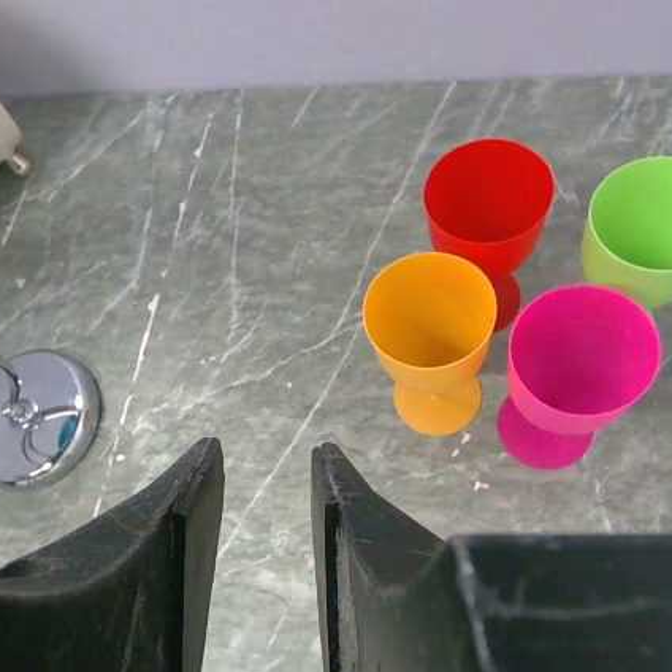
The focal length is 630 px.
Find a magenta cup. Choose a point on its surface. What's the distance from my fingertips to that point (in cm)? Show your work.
Where the fingertips would meet: at (277, 446), depth ≈ 14.9 cm
Magenta cup: at (584, 347), depth ≈ 41.6 cm
Ahead = object depth − fingertip depth = 41.6 − 14.9 = 26.7 cm
Right of the fingertips ≈ 20.0 cm
Down from the fingertips ≈ -3.6 cm
Straight-line distance = √(ahead² + right² + down²) = √(26.7² + 20.0² + (-3.6)²) = 33.6 cm
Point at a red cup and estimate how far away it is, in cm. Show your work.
Location: (488, 190)
Opposite edges: (427, 211), (534, 245)
Size in pixels = √((534 − 427)² + (245 − 211)²) = 112 px
Physical size ≈ 7.8 cm
Depth = focal length × physical size / size in pixels = 630 × 7.8 / 112 = 43.9 cm
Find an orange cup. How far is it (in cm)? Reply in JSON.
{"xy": [431, 301], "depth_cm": 44.3}
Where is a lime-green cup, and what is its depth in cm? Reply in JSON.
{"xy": [664, 213], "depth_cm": 42.1}
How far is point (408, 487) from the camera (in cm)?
52.2
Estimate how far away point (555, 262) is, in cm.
55.9
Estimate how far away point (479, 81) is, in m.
0.65
